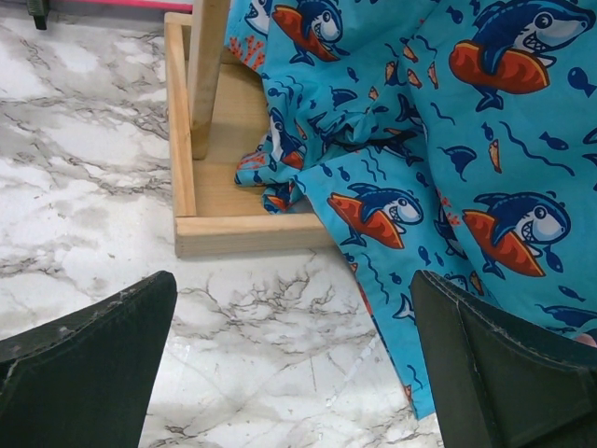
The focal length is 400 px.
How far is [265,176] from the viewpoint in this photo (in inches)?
14.83

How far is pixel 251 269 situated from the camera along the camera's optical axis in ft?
1.234

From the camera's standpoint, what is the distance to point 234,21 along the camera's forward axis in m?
0.417

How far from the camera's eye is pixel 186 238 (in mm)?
322

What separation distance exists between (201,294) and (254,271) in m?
0.052

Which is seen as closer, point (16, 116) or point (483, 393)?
point (483, 393)

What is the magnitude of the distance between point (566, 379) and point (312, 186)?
1.011 ft

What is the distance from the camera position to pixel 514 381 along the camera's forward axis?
0.074 m

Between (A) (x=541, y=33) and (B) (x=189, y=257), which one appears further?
(B) (x=189, y=257)

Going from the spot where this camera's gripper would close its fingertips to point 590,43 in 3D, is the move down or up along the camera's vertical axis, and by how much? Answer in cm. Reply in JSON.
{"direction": "up", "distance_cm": 12.0}

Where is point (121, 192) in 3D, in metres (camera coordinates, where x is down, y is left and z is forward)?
(-0.028, 0.160, 0.371)

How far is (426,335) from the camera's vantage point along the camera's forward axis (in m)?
0.130

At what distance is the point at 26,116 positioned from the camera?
14.72 inches

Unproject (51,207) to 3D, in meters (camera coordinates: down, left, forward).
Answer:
(-0.014, 0.209, 0.348)

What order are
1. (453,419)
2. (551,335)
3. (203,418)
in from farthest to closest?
(203,418), (453,419), (551,335)

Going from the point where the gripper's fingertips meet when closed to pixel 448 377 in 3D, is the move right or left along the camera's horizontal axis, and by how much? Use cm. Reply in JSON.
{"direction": "right", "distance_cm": 4.2}

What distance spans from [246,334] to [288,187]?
13.9 cm

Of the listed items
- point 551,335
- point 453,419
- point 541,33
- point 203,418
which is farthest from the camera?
point 203,418

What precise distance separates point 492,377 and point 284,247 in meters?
0.305

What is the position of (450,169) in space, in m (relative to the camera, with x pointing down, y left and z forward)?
(-0.045, -0.126, 0.329)

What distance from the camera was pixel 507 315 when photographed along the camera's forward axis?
0.096m

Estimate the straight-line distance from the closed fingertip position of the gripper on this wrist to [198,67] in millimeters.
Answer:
207

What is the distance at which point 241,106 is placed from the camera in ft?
1.439

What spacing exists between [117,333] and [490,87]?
10.71 inches

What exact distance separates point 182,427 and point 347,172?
0.255 metres

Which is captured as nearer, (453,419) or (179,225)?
(453,419)

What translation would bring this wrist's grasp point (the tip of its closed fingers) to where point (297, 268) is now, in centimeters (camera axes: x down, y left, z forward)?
(2.2, 0.0, 24.0)
